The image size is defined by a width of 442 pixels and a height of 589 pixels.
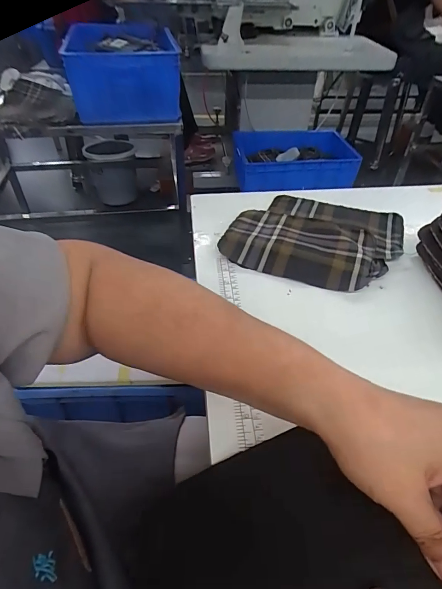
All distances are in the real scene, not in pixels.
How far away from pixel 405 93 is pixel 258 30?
1329 millimetres

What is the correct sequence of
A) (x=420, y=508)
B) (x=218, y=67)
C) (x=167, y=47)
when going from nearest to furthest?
(x=420, y=508) → (x=167, y=47) → (x=218, y=67)

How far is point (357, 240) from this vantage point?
0.495m

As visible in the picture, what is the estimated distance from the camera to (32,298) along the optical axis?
0.250 meters

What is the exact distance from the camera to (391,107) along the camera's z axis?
234.9cm

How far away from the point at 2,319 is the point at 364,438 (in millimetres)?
233

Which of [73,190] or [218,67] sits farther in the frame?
[73,190]

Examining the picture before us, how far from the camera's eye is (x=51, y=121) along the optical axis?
3.798 ft

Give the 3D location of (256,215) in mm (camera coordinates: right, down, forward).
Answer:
(53, -118, 542)

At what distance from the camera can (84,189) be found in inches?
81.69

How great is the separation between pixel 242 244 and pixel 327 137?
1.612 meters

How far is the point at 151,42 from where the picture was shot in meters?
1.248

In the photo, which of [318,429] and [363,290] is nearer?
[318,429]

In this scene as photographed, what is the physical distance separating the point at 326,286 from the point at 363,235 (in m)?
0.118

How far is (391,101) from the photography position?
2.241 meters

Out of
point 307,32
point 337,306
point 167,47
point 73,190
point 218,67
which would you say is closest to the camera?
point 337,306

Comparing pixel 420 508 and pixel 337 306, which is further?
pixel 337 306

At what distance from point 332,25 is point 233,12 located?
21.38 inches

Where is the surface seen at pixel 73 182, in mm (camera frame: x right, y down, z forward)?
(-828, -628, 2055)

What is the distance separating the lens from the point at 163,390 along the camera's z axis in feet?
2.376

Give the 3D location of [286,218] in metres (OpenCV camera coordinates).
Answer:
(0.096, -0.112, 0.534)

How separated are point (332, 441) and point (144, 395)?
0.577 m

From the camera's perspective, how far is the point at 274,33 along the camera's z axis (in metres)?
1.743
